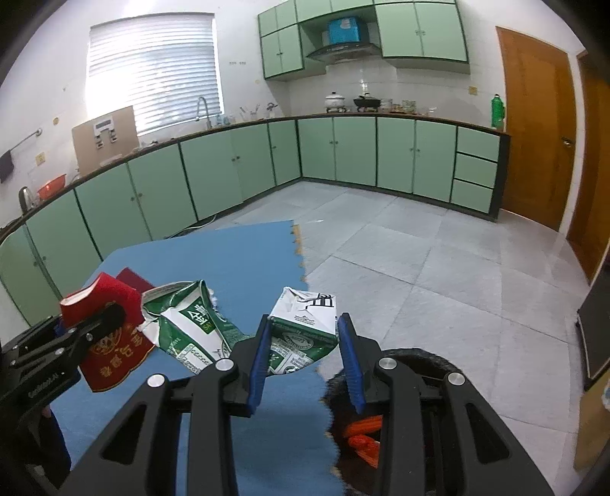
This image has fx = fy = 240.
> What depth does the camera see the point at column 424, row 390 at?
6.5 centimetres
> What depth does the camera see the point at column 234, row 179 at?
192.9 centimetres
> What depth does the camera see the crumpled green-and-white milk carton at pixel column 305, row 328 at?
11.0 centimetres
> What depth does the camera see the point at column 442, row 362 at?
40.1 centimetres
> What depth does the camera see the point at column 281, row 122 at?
212.6 centimetres
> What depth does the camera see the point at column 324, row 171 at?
240.9 centimetres
